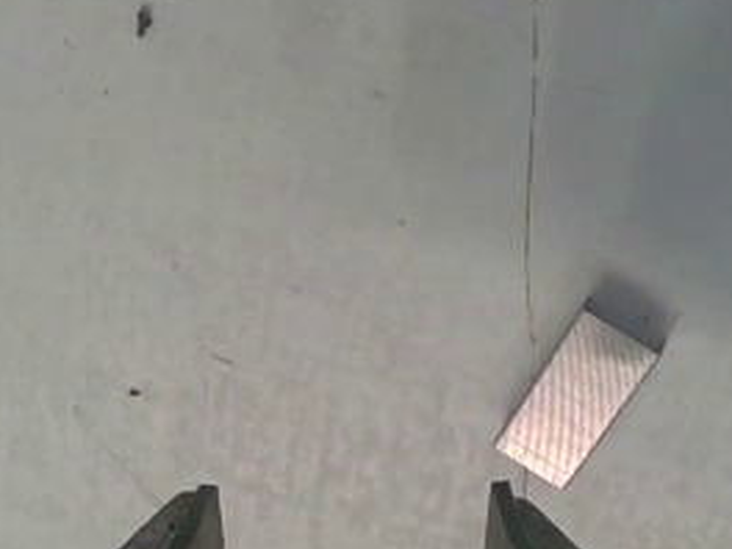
- Estimate the distance from the camera to pixel column 162, row 184. Measure in cm.
- roughly 19 cm
- distance camera pixel column 389, row 176
Measure in cm.
- roughly 17 cm
- How far away does pixel column 167, row 6 sit from the point where this was shot, in cm?
- roughly 18 cm
- Work out how far pixel column 625, row 137 is from the camera's viewpoint. Measure in cm.
- roughly 16 cm
- How far into the scene is pixel column 76, row 259, counting from the camera, in cm?
- roughly 20 cm
- how far away is pixel column 389, row 176 from pixel column 140, row 403
Measure in cm.
- roughly 6 cm
- Please verify whether the lens is less than 40 cm from pixel column 140, row 403. True or false?
- true
